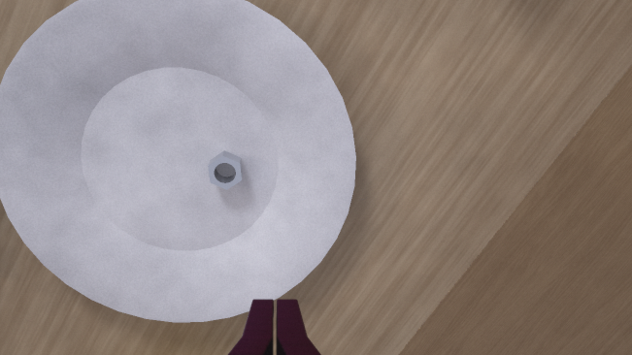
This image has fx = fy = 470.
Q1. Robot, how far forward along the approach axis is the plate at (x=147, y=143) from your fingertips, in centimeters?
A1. 11.2 centimeters from the fingertips.

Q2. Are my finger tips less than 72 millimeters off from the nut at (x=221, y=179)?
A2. no

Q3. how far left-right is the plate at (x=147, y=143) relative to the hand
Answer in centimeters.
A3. 6.5 centimeters left to line up with the plate at (x=147, y=143).

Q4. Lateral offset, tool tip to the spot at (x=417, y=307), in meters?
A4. Close to 0.084 meters right.

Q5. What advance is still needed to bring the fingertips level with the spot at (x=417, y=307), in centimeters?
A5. About 12.1 centimeters, forward only.

